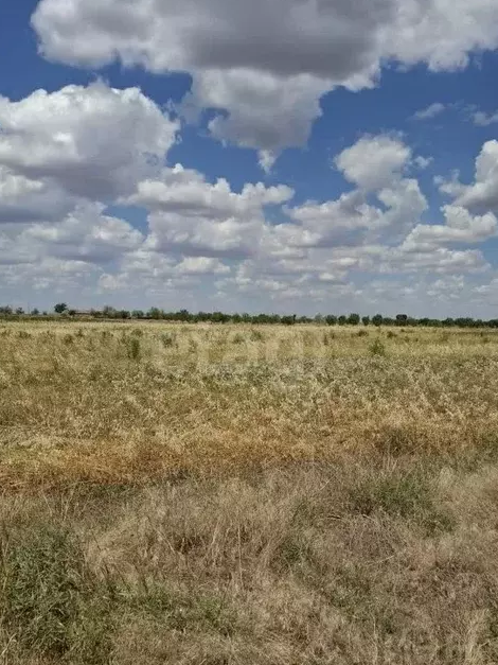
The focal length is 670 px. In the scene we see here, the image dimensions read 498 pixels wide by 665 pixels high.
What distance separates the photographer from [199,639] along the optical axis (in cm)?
453

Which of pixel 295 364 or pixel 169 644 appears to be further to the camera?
pixel 295 364

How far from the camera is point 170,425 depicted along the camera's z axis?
14210 mm

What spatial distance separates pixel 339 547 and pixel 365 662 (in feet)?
6.99

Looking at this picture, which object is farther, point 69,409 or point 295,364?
point 295,364

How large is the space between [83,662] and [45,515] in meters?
2.96

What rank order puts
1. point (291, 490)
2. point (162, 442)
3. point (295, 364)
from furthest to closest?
point (295, 364), point (162, 442), point (291, 490)

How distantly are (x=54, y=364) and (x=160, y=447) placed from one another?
13.7m

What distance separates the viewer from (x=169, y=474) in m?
10.2

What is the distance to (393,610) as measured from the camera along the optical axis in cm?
524

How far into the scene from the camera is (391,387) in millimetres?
21585

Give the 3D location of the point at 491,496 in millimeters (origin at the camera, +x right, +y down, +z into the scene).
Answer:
(2938, 1997, 8086)

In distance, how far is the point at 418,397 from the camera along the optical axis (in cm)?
1965

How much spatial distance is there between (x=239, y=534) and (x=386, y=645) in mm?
2118

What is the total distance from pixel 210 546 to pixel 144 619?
1.53 metres

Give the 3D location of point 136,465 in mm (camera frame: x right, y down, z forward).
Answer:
(-1817, 2137, 10663)

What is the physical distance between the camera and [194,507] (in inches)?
284

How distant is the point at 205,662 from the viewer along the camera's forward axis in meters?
4.31

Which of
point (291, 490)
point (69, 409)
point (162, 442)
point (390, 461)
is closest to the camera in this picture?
point (291, 490)

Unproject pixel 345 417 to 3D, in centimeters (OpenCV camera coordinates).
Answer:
(231, 203, 1592)

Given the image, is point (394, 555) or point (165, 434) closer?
point (394, 555)

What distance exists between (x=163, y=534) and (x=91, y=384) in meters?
14.2

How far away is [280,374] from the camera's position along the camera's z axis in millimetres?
23545
